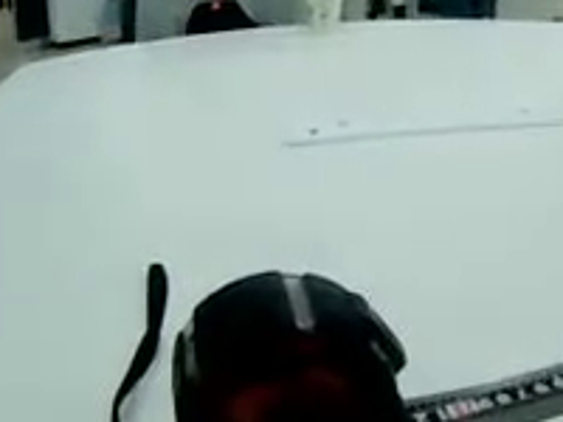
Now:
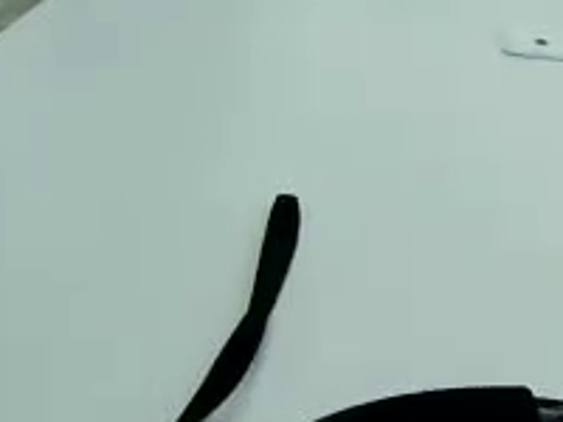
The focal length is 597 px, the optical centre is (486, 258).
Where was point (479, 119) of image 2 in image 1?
[277, 196]
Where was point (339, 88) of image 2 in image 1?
[174, 194]
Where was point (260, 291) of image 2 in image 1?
[152, 324]
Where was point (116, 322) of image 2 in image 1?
[61, 364]
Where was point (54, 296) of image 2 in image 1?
[13, 360]
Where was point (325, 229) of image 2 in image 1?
[184, 284]
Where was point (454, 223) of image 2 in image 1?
[268, 264]
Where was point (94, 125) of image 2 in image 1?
[2, 250]
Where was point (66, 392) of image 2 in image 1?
[38, 410]
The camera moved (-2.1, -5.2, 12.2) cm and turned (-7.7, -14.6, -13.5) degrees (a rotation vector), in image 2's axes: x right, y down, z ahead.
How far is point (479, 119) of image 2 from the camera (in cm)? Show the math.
Same point in image 1: (277, 196)
Lens distortion: too large to triangulate
Estimated depth: about 33.2 cm
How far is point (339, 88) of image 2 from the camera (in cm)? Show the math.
Same point in image 1: (174, 194)
Lens distortion: too large to triangulate
Estimated depth: about 34.2 cm
